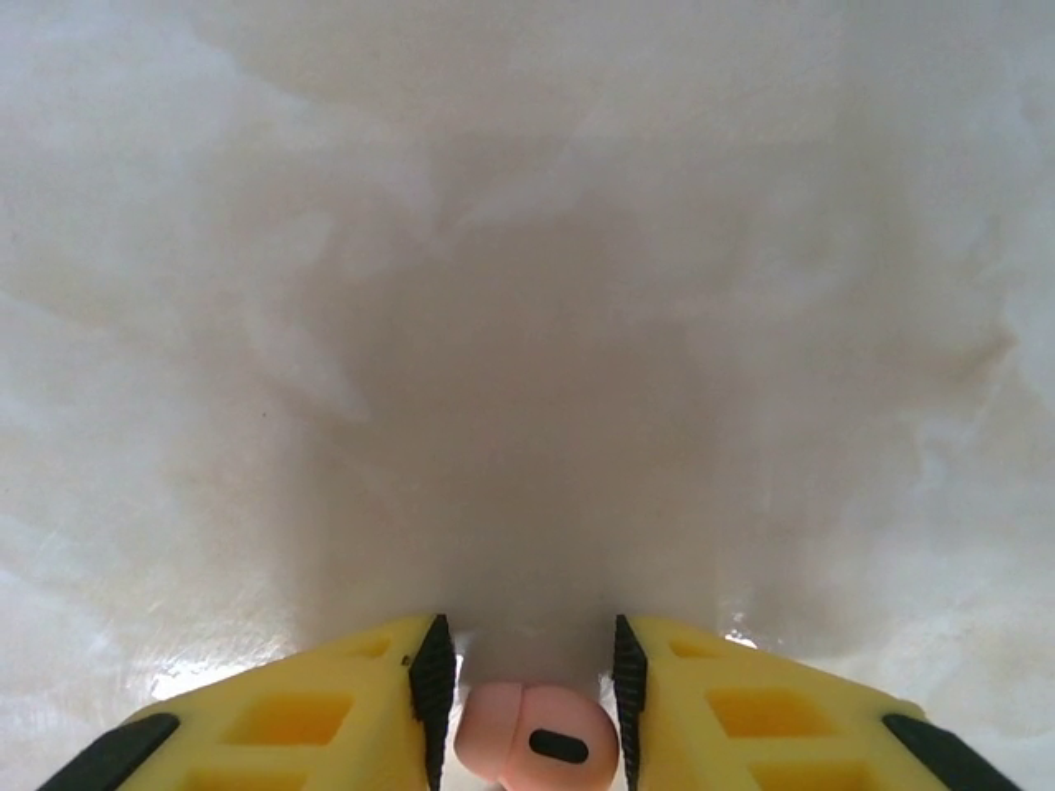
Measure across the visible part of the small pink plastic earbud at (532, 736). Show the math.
Actual size ≈ 2.2 cm
Edge pixels: (455, 736), (615, 736)
Size in the image = 615 - 455 = 160 px
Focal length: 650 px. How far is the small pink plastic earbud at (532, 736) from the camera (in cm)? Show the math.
Distance from the camera = focal length * actual size / size in the image = 650 * 2.2 / 160 = 8.9 cm
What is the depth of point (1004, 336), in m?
0.086
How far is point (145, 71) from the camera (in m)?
0.072
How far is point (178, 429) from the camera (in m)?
0.082
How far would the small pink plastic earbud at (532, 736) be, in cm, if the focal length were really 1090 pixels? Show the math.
Distance from the camera = focal length * actual size / size in the image = 1090 * 2.2 / 160 = 15.0 cm
